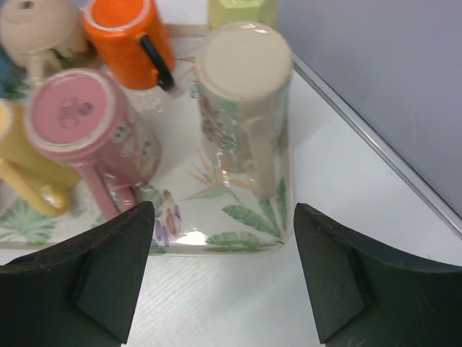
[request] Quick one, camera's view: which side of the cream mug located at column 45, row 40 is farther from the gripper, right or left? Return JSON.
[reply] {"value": "left"}
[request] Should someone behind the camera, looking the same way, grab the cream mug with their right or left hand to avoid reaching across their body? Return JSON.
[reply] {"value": "left"}
